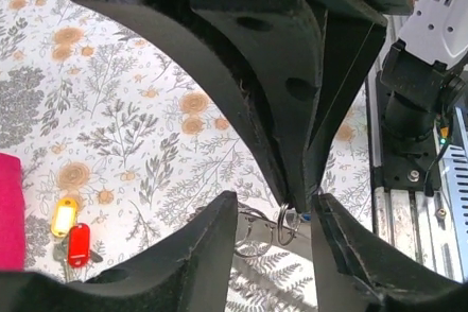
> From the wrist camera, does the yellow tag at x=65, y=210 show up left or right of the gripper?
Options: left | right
left
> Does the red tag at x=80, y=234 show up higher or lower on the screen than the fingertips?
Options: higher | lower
lower
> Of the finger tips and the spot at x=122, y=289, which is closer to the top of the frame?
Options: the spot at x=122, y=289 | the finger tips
the finger tips
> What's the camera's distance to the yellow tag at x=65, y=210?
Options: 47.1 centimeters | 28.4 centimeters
47.1 centimeters
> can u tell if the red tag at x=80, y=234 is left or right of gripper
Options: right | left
left
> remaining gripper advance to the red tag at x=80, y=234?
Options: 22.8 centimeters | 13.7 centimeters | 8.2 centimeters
13.7 centimeters
